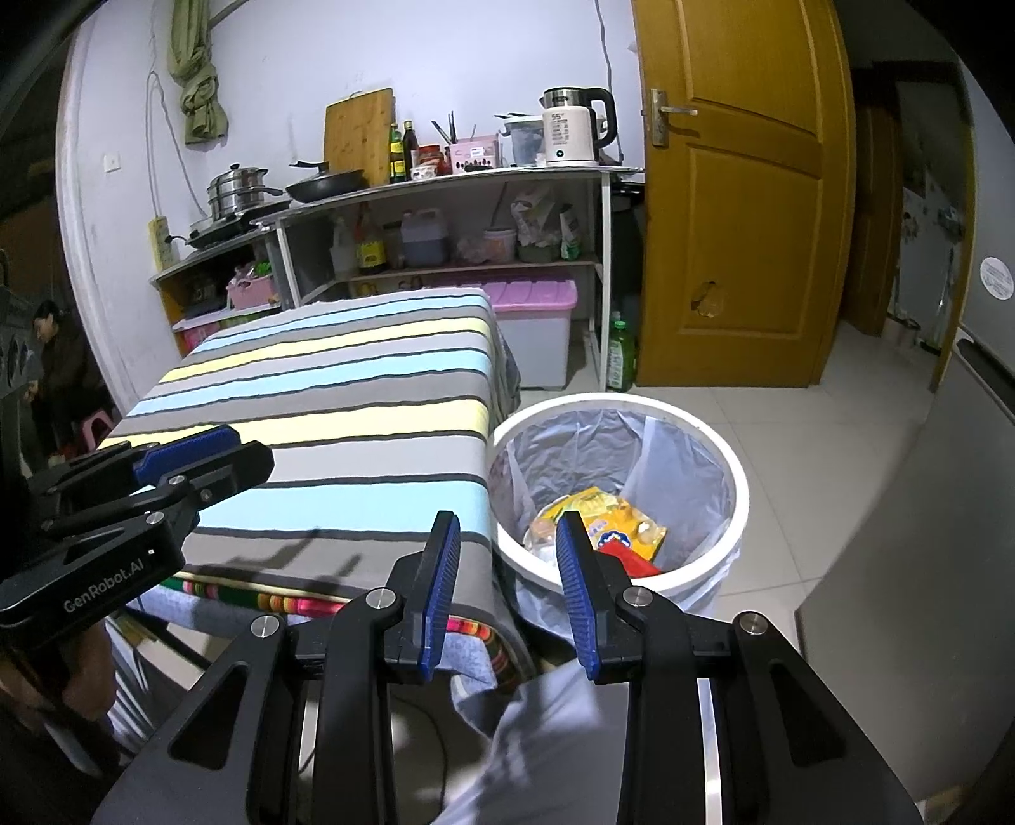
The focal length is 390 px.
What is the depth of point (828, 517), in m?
0.758
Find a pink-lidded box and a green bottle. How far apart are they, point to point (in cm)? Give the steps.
Pink-lidded box: at (536, 299), depth ≈ 113.9 cm
Green bottle: at (620, 356), depth ≈ 119.3 cm
Offset across the image ≈ 31.6 cm
Depth offset = 119.3 − 113.9 = 5.4 cm
Total distance = √(offset across the image² + depth offset²) = √(31.6² + 5.4²) = 32.1 cm
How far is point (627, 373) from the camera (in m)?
1.243
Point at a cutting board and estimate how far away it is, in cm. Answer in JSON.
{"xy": [359, 131], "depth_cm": 108.8}
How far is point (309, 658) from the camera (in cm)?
6.3
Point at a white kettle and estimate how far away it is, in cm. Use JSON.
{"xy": [571, 134], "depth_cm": 77.6}
